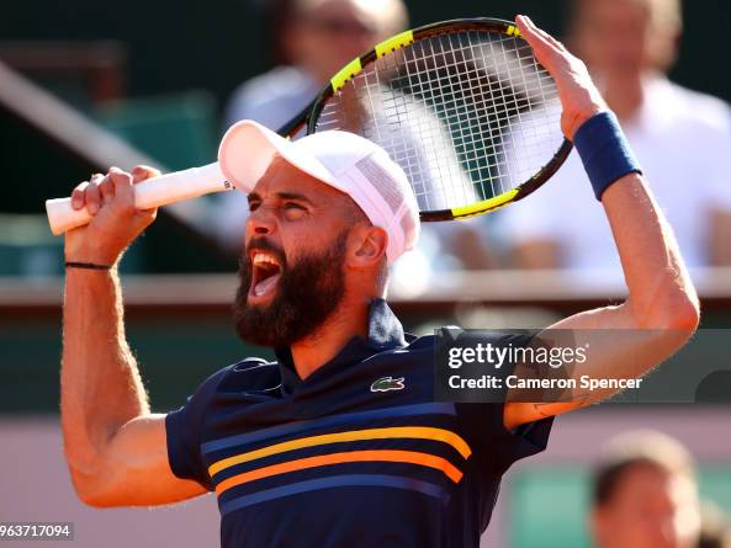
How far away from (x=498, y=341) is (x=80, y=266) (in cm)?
124

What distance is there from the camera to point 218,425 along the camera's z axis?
20.6 ft

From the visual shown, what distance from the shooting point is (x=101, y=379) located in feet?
22.5

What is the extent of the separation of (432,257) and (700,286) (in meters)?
1.48

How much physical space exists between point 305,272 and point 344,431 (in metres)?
0.41

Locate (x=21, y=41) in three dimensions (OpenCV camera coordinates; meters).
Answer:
(-1.75, -1.19, 17.19)

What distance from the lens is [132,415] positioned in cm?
690

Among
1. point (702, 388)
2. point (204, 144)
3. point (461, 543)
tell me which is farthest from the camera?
point (204, 144)

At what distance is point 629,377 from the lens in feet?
19.1

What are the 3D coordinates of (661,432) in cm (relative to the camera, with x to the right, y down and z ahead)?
(89, 48, 1019)

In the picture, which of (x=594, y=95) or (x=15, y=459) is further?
(x=15, y=459)

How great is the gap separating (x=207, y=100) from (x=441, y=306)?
6346 mm

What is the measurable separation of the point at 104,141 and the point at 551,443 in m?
4.32

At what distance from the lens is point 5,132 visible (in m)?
14.2

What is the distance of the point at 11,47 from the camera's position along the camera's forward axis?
54.4ft

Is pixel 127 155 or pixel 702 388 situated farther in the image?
pixel 127 155

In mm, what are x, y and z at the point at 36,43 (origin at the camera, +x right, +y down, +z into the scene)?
(-1655, -1159, 16985)

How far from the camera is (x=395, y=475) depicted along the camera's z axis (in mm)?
5820

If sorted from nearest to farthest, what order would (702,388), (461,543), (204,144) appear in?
(461,543) < (702,388) < (204,144)

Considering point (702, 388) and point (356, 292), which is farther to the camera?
point (702, 388)

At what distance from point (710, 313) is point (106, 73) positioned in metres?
6.01

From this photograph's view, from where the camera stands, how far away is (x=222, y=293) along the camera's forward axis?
1124cm

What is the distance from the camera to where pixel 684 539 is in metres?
9.40
